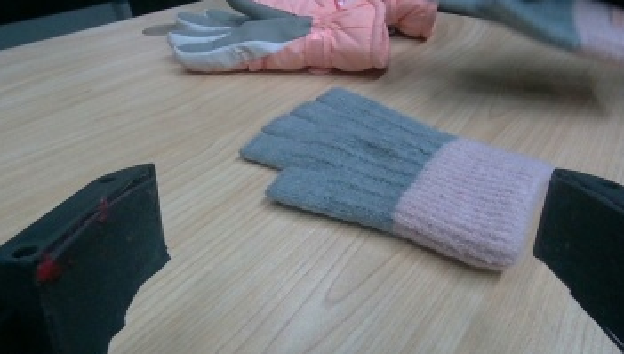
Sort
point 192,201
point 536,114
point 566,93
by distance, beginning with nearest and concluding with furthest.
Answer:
point 192,201
point 536,114
point 566,93

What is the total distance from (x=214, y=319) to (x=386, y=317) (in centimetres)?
6.4

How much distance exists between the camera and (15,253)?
58 millimetres

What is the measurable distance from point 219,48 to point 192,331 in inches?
9.76

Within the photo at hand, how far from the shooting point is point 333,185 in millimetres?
190

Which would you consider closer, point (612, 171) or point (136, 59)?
point (612, 171)

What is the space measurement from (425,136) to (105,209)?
0.604 ft

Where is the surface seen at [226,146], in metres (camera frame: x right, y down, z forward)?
(-0.053, -0.019, 0.241)

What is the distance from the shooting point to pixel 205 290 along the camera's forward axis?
155mm

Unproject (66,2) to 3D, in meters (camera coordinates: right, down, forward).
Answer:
(-0.920, -0.653, 1.410)

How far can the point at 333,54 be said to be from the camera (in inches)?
12.24

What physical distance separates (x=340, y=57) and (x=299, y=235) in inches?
7.22

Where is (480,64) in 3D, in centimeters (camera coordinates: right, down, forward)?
(15.0, -10.0, 34.0)

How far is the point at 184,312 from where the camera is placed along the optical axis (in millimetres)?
147

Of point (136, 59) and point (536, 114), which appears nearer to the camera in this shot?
point (536, 114)

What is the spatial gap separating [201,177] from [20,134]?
149 mm

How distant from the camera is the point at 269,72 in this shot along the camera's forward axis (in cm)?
33.6

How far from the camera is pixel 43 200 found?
20.4 centimetres

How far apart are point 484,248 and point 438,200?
0.029 m

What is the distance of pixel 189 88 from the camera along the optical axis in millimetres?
317

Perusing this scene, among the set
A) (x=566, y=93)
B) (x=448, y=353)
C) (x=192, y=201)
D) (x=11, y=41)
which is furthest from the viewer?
(x=11, y=41)

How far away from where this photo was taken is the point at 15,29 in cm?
131.0

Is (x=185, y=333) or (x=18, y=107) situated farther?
(x=18, y=107)
